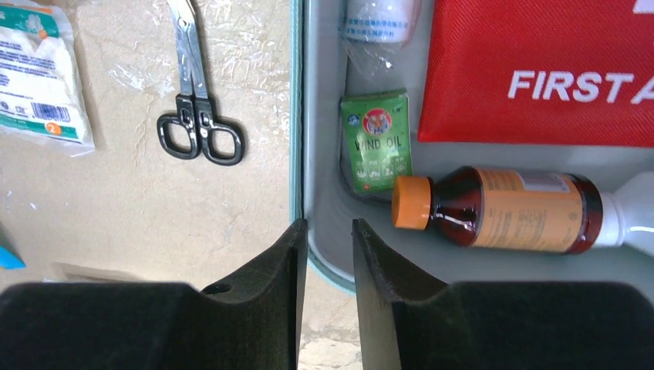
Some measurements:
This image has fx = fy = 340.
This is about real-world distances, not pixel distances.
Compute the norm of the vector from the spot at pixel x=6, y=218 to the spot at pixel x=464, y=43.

41.6 centimeters

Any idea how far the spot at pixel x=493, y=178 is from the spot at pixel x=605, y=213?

5.6 centimeters

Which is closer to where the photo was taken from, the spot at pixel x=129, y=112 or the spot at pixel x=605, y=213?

The spot at pixel x=605, y=213

